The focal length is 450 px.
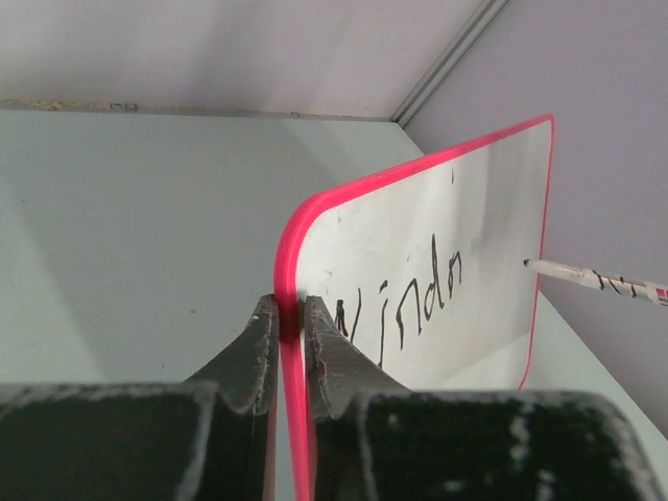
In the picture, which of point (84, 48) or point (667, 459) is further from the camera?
point (667, 459)

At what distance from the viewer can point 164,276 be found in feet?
1.266

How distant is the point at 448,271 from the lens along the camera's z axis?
25.9 cm

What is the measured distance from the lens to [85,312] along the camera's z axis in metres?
0.327

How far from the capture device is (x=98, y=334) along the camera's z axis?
32.2 cm

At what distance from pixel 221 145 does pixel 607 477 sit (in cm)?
55.7

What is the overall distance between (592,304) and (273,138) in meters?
0.576

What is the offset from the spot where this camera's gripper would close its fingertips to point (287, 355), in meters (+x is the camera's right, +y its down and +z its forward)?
(0.003, 0.004, -0.051)

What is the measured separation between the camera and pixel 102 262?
0.361 metres

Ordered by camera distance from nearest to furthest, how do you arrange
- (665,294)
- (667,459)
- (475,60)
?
1. (665,294)
2. (667,459)
3. (475,60)

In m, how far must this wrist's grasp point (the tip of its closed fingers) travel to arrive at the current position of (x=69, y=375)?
0.232

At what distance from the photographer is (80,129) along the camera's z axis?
0.438 meters

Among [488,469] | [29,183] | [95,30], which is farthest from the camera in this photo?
[95,30]

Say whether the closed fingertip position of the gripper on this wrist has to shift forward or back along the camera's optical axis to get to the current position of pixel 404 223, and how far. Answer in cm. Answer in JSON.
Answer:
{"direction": "forward", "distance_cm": 5.1}

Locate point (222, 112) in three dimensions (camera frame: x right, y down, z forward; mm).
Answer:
(-155, -191, 611)

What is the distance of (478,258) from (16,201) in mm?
363

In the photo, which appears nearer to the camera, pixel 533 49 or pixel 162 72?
pixel 162 72

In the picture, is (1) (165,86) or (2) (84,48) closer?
(2) (84,48)

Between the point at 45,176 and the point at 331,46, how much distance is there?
422mm

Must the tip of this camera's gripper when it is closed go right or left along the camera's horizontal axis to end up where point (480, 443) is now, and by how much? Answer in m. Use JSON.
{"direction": "right", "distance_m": 0.024}

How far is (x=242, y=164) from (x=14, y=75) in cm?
24.8

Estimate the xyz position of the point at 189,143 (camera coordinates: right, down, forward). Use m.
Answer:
(-0.171, -0.126, 0.517)

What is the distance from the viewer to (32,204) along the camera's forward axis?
1.173 ft

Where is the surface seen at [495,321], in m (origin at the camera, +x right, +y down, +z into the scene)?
(0.126, 0.057, 0.364)

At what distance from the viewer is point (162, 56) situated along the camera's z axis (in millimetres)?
489

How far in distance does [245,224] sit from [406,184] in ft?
1.037

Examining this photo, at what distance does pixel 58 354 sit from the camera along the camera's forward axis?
29.9 cm
